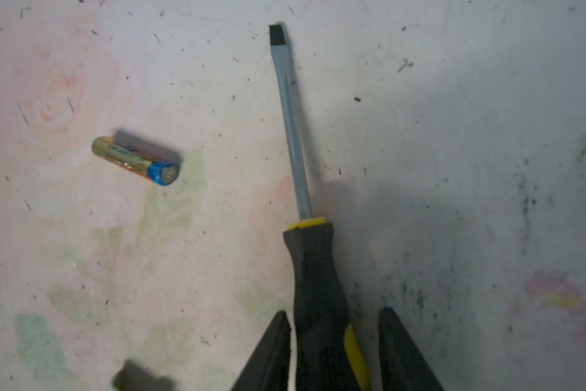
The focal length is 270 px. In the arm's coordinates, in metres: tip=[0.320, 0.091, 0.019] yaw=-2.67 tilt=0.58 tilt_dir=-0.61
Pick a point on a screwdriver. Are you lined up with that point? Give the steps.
Screwdriver: pixel (330, 368)
Spot straight below the gripper: (328, 324)
Error right in the picture ≈ 0.005 m
Error up in the picture ≈ -0.005 m
Picture right, in the arm's axes = (cos(yaw), sin(yaw)) = (cos(-2.67), sin(-2.67)) = (-0.891, -0.454)
Picture up, in the arm's axes = (-sin(yaw), cos(yaw)) = (0.454, -0.891)
Move = error right · picture right + error up · picture up = 0.005 · (-0.891, -0.454) + (-0.005) · (0.454, -0.891) = (-0.007, 0.002) m
Goal = tip + move = (0.320, 0.091) + (-0.007, 0.002) = (0.313, 0.093) m
Distance to move = √((-0.007)² + 0.002²) = 0.007 m
Lined up (within 0.02 m)? 0.007 < 0.02, so yes
